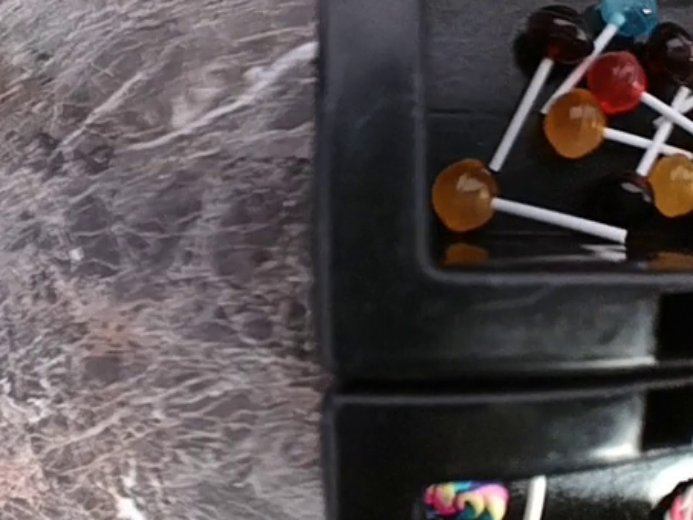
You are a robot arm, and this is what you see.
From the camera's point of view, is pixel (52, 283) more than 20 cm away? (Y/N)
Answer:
N
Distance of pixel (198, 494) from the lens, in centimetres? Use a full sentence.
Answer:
From the lens, pixel (198, 494) is about 13.4 cm away.
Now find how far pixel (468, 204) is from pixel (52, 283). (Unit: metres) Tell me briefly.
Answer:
Straight-line distance, pixel (52, 283) to pixel (468, 204): 0.113 m.
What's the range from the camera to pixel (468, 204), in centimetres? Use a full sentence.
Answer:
The depth of pixel (468, 204) is 10.5 cm.
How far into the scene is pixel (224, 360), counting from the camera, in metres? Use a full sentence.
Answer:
Relative to the camera, pixel (224, 360) sits at a depth of 0.130 m.
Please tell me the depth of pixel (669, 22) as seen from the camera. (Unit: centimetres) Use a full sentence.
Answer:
In this image, the depth of pixel (669, 22) is roughly 10.1 cm.
